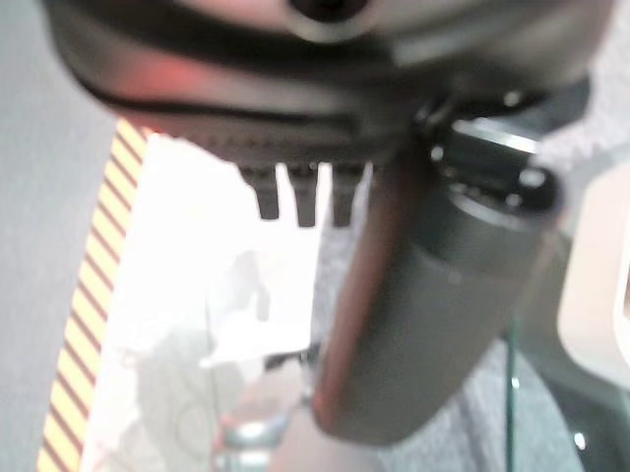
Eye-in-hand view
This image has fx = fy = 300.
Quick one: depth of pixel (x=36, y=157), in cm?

63.1 cm

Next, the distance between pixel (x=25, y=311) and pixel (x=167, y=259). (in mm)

280 mm

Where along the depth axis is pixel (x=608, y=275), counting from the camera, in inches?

9.3 in

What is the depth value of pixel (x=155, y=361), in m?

0.571 m

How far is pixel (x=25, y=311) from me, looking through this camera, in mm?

570 mm

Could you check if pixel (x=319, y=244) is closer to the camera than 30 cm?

no

